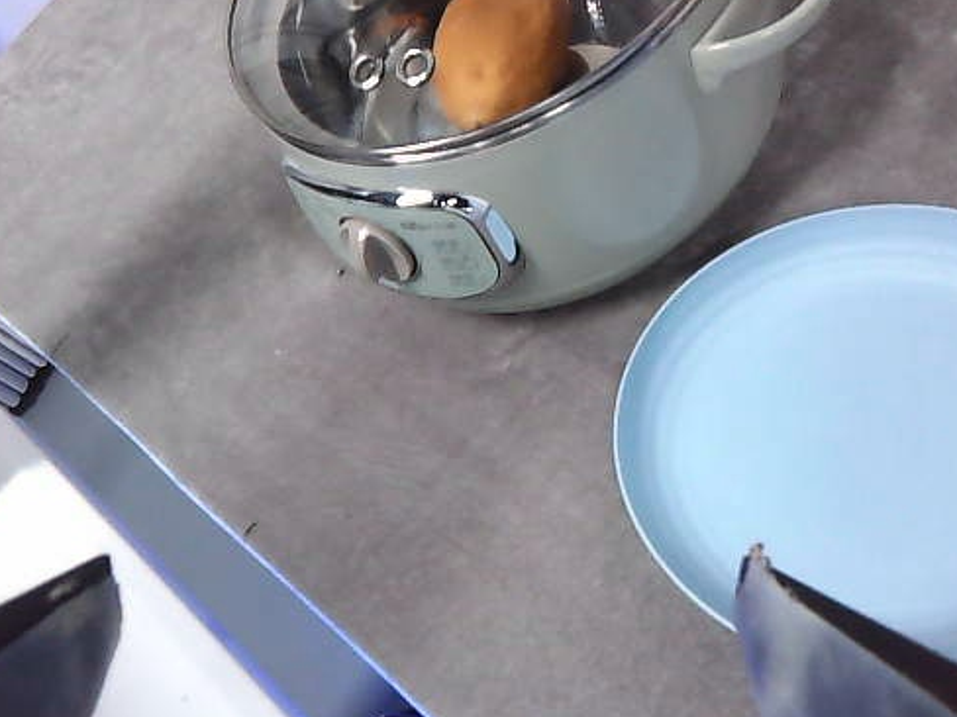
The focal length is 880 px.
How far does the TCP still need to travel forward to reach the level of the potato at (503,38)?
Still 323 millimetres.

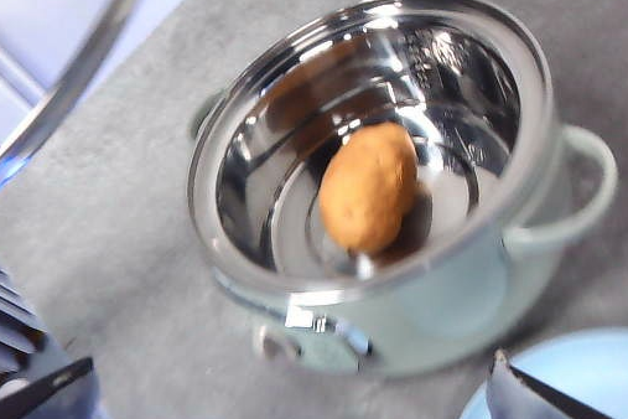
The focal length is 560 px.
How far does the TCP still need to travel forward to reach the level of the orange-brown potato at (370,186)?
Still 244 millimetres.

